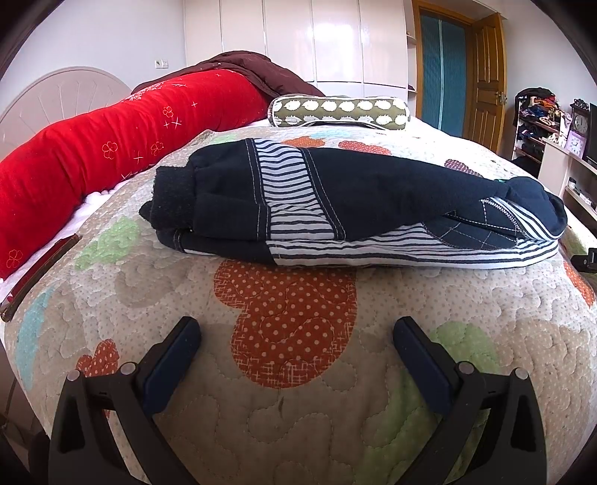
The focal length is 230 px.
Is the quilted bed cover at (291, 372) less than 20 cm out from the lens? Yep.
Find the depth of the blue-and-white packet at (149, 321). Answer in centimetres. No blue-and-white packet in this image.
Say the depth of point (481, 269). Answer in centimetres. 12.1 cm.
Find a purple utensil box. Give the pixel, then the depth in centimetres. Not found.
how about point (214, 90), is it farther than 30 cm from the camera Yep.
